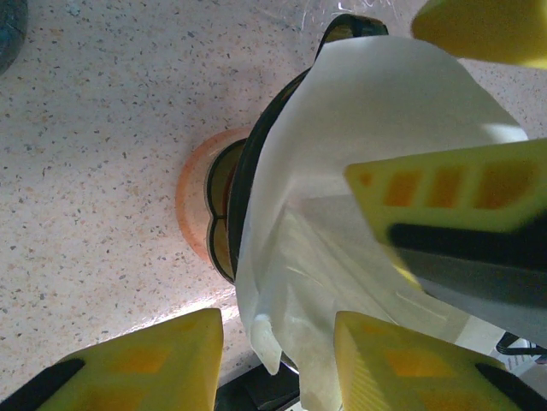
Query: Which one is deeper in the image, the spot at (x=122, y=318) or the spot at (x=435, y=57)?
Options: the spot at (x=435, y=57) | the spot at (x=122, y=318)
Result: the spot at (x=122, y=318)
Query: The spot at (x=346, y=163) — depth?
Options: 12 in | 8 in | 4 in | 6 in
Result: 4 in
Query: How far from the camera would you say the coffee filter near (x=368, y=111) is?
Options: 7 in | 5 in | 2 in | 4 in
Result: 4 in
